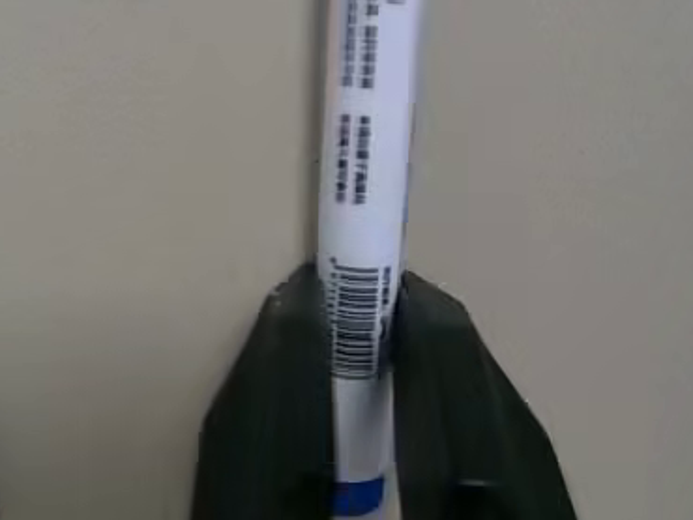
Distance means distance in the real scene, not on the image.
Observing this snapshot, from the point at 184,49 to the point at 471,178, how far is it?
0.053 m

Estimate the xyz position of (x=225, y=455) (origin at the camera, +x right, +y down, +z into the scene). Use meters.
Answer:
(-0.014, 0.022, 0.083)

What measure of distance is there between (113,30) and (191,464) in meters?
0.080

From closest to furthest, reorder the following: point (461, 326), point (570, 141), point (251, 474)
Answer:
1. point (251, 474)
2. point (461, 326)
3. point (570, 141)

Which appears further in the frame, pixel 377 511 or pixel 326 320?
pixel 377 511

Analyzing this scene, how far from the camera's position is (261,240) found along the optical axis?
12.8cm

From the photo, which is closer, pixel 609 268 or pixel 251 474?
pixel 251 474

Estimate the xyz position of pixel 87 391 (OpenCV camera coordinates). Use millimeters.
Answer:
(-48, 24, 132)

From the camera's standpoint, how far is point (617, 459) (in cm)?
14.9

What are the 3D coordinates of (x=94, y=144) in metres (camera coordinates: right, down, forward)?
(-0.042, -0.019, 0.120)

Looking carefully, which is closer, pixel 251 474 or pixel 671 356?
pixel 251 474

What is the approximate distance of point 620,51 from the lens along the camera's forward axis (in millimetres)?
127

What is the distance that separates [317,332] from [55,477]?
6.8 cm

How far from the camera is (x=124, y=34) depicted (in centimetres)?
11.6

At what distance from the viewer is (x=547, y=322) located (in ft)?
0.456

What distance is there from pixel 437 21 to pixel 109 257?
2.68 inches

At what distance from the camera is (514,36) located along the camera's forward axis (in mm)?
124

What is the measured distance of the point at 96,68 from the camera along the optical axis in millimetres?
117

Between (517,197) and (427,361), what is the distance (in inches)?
1.77

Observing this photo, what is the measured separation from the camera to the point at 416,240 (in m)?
0.132

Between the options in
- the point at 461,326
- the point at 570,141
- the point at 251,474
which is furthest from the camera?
the point at 570,141

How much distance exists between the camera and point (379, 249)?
4.42 inches
